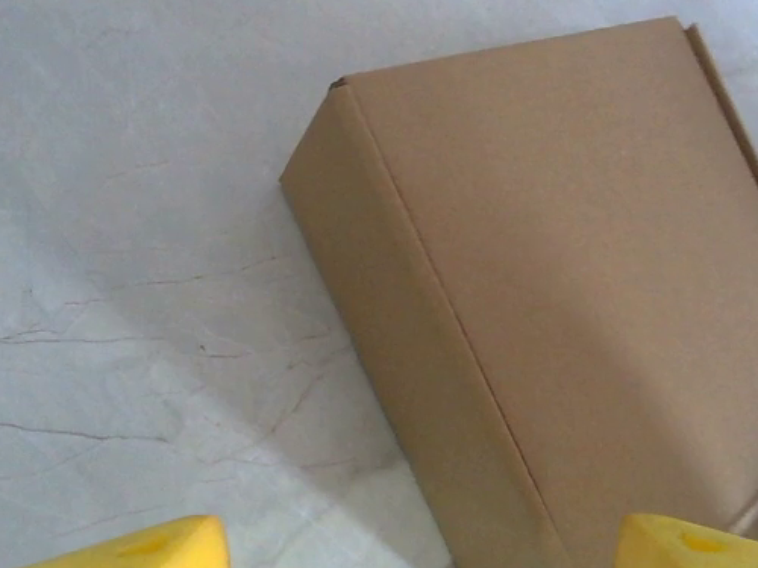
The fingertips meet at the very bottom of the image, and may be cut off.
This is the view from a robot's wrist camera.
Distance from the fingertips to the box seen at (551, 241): 92 mm.
